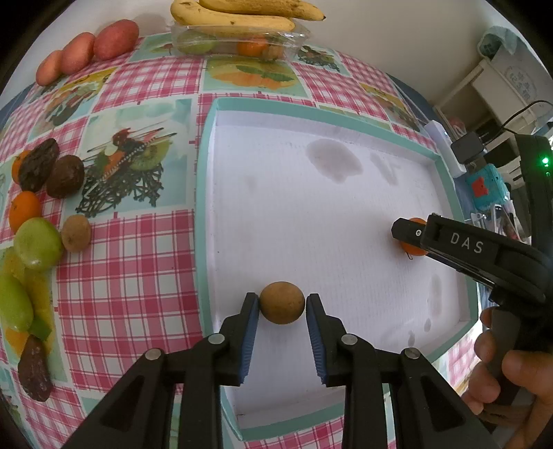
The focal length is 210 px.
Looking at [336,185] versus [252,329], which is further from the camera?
[336,185]

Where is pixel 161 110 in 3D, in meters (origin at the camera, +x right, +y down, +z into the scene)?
(-0.110, -0.123, 0.145)

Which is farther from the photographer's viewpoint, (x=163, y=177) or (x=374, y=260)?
(x=374, y=260)

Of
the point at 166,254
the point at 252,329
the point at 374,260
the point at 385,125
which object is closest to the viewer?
the point at 252,329

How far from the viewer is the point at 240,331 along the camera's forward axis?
0.269ft

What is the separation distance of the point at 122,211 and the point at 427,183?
336 millimetres

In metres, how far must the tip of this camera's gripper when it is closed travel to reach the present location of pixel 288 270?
0.021

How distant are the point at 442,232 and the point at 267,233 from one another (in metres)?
0.112

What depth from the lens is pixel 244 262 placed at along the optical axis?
0.443 ft

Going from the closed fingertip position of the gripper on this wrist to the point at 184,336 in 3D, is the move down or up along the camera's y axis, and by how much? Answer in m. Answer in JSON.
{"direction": "down", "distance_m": 0.024}

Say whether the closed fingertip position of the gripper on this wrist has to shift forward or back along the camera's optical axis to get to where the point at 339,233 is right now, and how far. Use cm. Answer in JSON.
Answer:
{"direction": "forward", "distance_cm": 3.2}

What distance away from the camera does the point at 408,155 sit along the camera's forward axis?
0.723ft

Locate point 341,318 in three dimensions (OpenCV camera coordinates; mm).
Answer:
(45, 55, 145)

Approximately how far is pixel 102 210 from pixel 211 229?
89 millimetres

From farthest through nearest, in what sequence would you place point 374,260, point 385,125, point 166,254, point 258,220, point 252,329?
point 385,125 > point 374,260 > point 258,220 > point 166,254 > point 252,329

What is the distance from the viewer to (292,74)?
0.687ft

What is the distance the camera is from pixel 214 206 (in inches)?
5.46

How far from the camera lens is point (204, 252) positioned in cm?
10.6

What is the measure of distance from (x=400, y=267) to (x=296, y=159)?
0.444 ft

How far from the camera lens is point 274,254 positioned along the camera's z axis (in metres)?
0.143

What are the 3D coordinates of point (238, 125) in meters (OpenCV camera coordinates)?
(-0.036, -0.101, 0.160)

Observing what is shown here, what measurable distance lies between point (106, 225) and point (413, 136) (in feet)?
1.256

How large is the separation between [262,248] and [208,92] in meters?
0.164

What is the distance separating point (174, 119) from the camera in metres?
0.148

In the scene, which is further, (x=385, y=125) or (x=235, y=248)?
(x=385, y=125)

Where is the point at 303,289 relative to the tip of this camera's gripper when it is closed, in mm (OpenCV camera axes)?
(16, -3, 12)

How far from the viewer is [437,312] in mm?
180
